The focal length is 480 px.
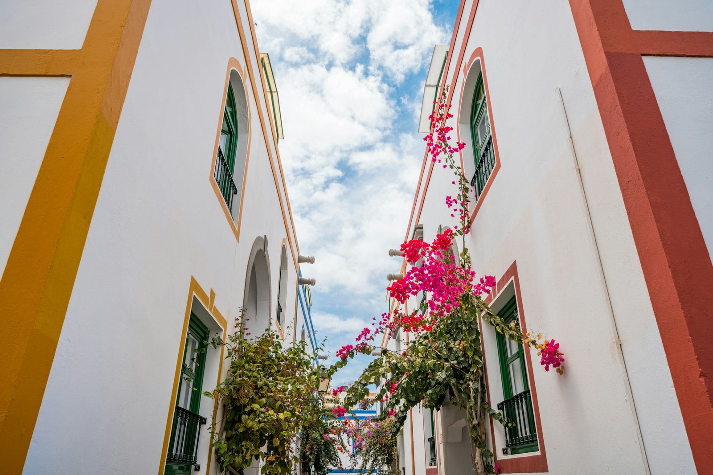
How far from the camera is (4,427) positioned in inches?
79.6

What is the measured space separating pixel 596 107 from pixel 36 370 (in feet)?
11.4

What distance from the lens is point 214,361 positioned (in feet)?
18.0

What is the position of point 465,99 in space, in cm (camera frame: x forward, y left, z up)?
(678, -153, 193)

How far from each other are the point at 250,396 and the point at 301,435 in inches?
290

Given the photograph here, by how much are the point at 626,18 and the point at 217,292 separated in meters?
4.57

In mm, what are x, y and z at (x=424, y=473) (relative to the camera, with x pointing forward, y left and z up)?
(10203, -1430, -4973)

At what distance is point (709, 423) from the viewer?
2139 mm

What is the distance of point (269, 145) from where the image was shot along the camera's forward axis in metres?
8.45

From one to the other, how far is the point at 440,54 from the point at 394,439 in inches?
412

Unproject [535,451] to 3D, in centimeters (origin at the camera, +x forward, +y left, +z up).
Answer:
(409, -151, -180)

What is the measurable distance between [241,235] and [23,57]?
3812 millimetres

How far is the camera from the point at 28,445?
215 centimetres

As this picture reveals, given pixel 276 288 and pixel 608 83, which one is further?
pixel 276 288

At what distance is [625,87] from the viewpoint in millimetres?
2975

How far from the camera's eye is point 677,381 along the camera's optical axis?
2346mm

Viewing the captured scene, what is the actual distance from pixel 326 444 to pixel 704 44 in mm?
14841

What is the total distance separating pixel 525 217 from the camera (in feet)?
14.2

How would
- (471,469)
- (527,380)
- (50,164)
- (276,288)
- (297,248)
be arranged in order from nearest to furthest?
(50,164), (527,380), (471,469), (276,288), (297,248)

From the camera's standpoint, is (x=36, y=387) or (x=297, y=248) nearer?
(x=36, y=387)

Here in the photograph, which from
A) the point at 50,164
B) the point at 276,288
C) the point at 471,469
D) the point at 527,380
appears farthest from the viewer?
the point at 276,288

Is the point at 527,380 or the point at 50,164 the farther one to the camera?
the point at 527,380

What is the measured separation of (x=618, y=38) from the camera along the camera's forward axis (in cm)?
316
